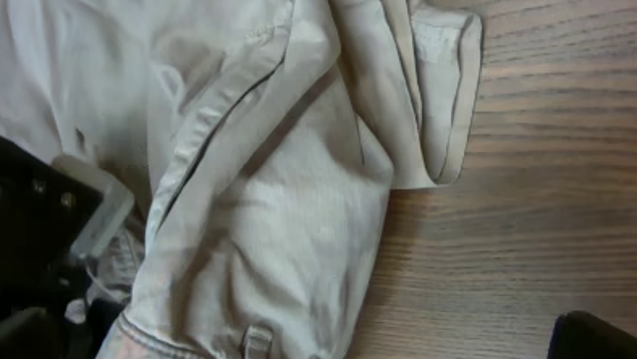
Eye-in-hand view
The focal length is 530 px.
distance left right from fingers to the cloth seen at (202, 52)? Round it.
I'd say 6 centimeters to the left.

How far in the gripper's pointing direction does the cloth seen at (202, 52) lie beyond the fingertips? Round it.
The cloth seen at (202, 52): 22 centimeters.

